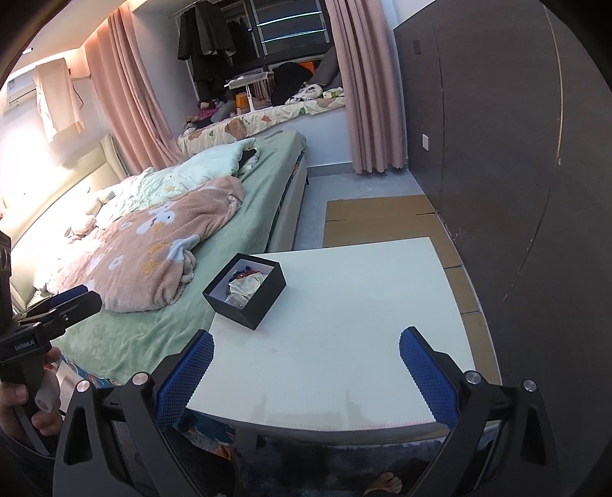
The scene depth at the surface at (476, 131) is 61 cm.
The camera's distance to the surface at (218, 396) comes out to 31 cm.
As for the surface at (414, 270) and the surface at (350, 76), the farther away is the surface at (350, 76).
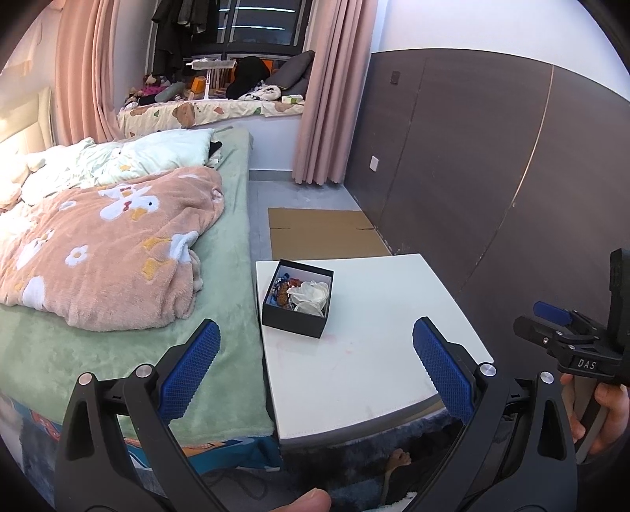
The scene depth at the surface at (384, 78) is 128 cm.
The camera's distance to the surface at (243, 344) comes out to 37 cm.
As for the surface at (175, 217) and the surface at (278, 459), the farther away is the surface at (175, 217).
